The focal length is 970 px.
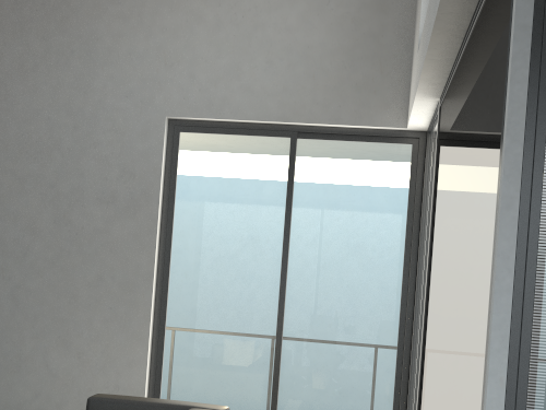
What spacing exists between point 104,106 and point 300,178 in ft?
5.41

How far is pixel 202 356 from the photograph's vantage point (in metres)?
7.51

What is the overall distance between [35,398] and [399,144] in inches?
136

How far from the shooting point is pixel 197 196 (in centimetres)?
761

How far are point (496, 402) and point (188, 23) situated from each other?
540 cm

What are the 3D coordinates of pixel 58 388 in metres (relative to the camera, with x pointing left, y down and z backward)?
(1.70, 1.45, -7.50)

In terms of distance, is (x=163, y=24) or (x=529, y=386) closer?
(x=529, y=386)

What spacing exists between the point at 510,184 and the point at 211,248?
4.92 meters

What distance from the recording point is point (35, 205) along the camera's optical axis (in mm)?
7627

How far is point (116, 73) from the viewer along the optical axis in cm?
764

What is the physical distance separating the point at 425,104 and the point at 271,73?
157cm

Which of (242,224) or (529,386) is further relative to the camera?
(242,224)

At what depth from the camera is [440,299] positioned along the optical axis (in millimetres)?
4838

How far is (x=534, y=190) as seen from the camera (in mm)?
2790

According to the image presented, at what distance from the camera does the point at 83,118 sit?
7.64 meters

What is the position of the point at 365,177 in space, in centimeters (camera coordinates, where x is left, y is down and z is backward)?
(-70, -21, -752)

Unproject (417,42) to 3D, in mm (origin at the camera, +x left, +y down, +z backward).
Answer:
(-935, -1054, -6469)

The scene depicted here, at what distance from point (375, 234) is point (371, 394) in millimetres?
1217

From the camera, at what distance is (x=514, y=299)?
9.10ft

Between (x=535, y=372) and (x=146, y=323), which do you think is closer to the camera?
(x=535, y=372)

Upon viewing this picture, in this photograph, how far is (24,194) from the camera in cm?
764
